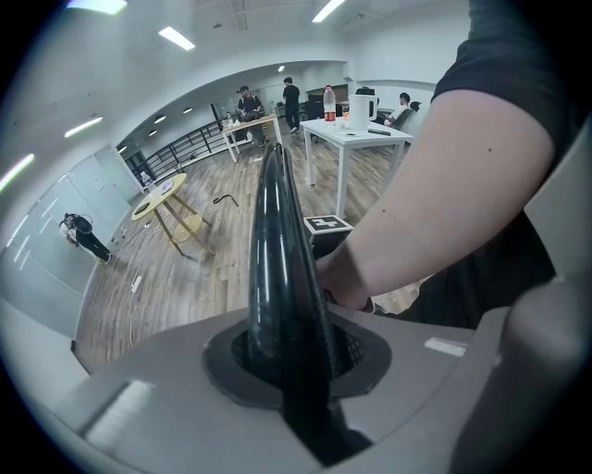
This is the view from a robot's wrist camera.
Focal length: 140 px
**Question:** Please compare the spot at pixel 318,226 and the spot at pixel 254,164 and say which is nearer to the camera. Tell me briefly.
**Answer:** Closer: the spot at pixel 318,226

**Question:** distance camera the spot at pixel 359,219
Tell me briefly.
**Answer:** 1232 mm, roughly.

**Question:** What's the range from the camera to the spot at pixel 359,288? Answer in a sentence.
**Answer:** The spot at pixel 359,288 sits about 141 mm away.

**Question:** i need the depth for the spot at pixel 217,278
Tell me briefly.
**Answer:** Maybe 1120 mm.

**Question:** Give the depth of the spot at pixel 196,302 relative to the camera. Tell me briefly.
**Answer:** Estimated at 993 mm.

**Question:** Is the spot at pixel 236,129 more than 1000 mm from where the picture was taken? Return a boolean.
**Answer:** true

